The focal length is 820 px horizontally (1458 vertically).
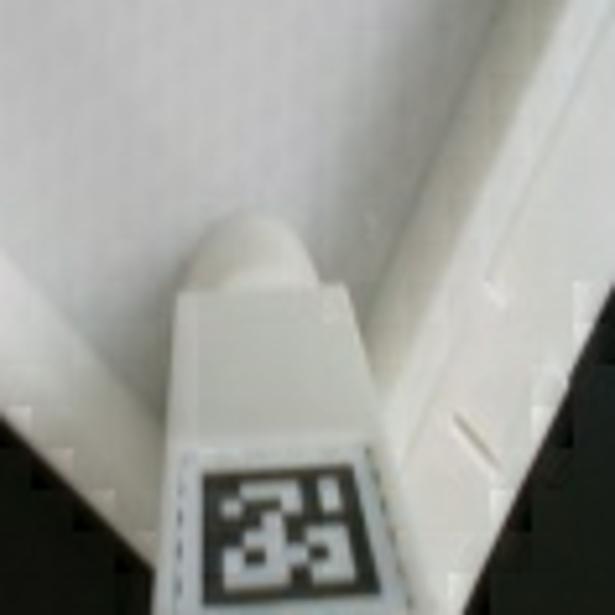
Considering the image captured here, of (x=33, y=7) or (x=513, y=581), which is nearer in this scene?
(x=33, y=7)

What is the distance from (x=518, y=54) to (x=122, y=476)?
8.9 centimetres

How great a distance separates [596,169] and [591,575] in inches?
2.83

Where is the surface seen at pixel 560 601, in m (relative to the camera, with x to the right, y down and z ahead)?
(0.062, 0.041, 0.207)

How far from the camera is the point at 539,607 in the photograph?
0.676ft

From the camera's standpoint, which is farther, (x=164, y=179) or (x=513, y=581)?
(x=513, y=581)

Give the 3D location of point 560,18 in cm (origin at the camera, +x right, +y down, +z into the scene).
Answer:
(4.6, -3.0, 15.6)

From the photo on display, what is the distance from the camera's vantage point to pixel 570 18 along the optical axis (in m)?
0.155

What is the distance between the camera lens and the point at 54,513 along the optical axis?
7.17 inches

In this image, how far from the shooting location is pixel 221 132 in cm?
17.4

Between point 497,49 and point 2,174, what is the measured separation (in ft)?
0.338

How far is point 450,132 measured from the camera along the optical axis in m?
0.179

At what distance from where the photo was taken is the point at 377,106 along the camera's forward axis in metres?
0.178

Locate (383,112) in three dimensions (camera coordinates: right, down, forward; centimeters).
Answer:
(1.6, -2.3, 17.8)

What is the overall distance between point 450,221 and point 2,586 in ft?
0.358

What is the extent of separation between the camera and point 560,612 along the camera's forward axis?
207 mm

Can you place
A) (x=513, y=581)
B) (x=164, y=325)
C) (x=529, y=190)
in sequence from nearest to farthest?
(x=529, y=190), (x=164, y=325), (x=513, y=581)

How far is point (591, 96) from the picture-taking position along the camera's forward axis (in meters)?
0.157

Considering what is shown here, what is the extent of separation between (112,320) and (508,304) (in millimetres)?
82

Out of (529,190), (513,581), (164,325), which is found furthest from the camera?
(513,581)

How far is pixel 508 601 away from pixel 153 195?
103 millimetres

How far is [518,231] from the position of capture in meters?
0.159

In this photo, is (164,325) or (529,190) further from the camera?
(164,325)
